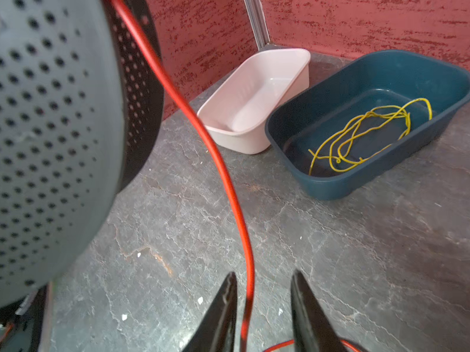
The camera sees the spool at (43, 137) at a depth of 2.5 inches.
The spool at (43, 137) is positioned to the gripper's left.
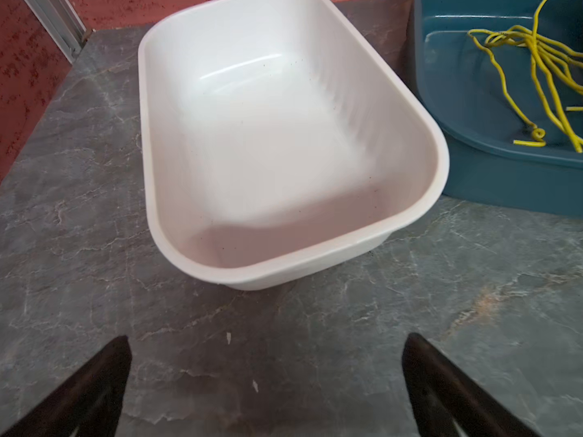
The camera sees the white tub at (424, 137) at a depth of 6.0 inches.
The white tub at (424, 137) is positioned to the gripper's right.
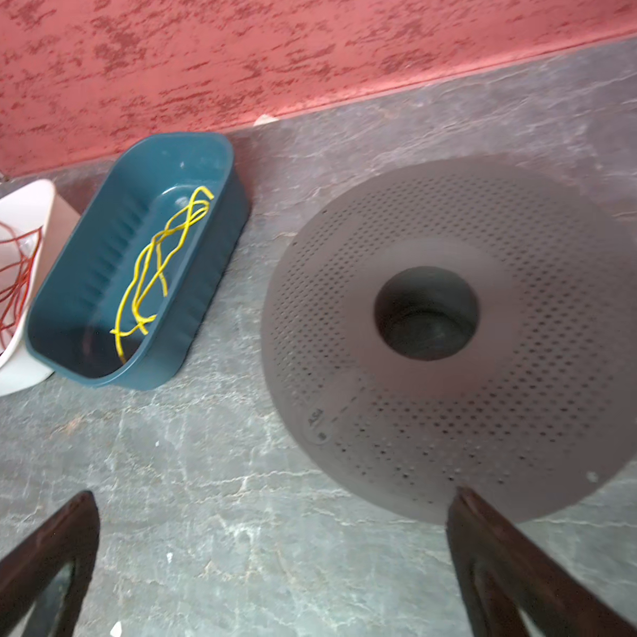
The camera sees the grey perforated spool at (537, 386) at a depth of 6.6 inches.
The grey perforated spool is positioned to the gripper's right.
